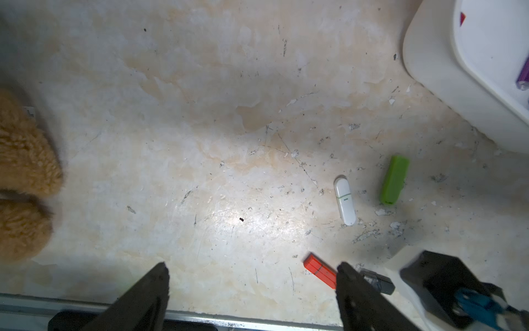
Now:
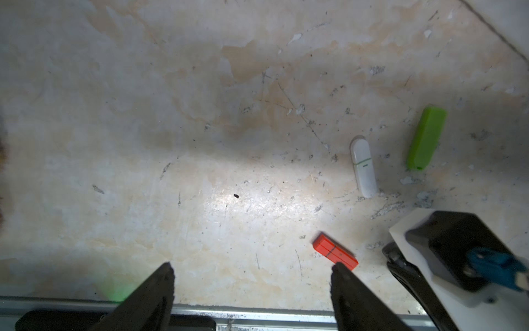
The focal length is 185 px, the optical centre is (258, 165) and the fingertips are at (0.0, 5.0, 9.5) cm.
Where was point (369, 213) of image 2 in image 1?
[351, 238]
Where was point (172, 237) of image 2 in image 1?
[187, 252]
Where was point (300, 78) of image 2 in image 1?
[295, 130]
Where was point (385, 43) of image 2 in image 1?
[359, 107]
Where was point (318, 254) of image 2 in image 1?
[308, 272]
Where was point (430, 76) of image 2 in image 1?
[396, 132]
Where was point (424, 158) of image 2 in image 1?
[393, 195]
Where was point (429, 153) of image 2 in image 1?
[397, 191]
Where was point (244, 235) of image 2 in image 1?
[246, 252]
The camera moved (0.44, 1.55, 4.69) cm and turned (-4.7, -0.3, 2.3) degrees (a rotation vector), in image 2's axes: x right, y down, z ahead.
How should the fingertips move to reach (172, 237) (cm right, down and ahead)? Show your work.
Match in image 1: (187, 252)
Lens distortion: small, but non-square pixels can throw off triangulation
Depth by eye ≈ 18.9 cm
Right of the camera ≈ -8.8 cm
Down from the camera ≈ 6.8 cm
Offset = (right, down, depth) - fingertips = (-8.8, 6.8, 18.9) - (0.0, 5.0, 9.5) = (-8.8, 1.8, 9.4) cm
Between the fingers? no
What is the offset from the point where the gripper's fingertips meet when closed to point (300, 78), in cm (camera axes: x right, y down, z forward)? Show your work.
Match in image 1: (295, 130)
Lens distortion: small
Corrected for the turn = (295, 130) rotated by (4.7, 0.3, -2.3) degrees = (295, 112)
Shift in y = 112 - 78 = 34 px
Pixels from centre = 112 - 165 = -53 px
Depth = (focal length × move down - pixels from centre × move ahead) / shift = (185 × 1.55 - (-53) × 4.69) / 34 = (286.75 - (-248.57)) / 34 = 535.32 / 34 = 15.7 cm
Right of the camera ≈ 3.6 cm
Down from the camera ≈ -7.0 cm
Offset = (right, down, depth) - fingertips = (3.6, -7.0, 15.7) - (0.0, 5.0, 9.5) = (3.6, -12.0, 6.2) cm
Between the fingers? no
